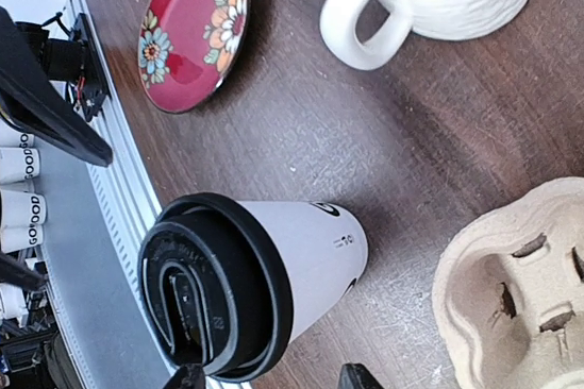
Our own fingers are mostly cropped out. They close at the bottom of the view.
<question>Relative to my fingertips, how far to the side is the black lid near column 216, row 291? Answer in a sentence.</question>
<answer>The lateral shift required before the jaws line up with the black lid near column 216, row 291 is 21 mm to the left.</answer>
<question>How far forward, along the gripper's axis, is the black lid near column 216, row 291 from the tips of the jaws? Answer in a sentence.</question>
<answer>Only counting the approach direction, the black lid near column 216, row 291 is forward of the fingertip plane by 43 mm.</answer>
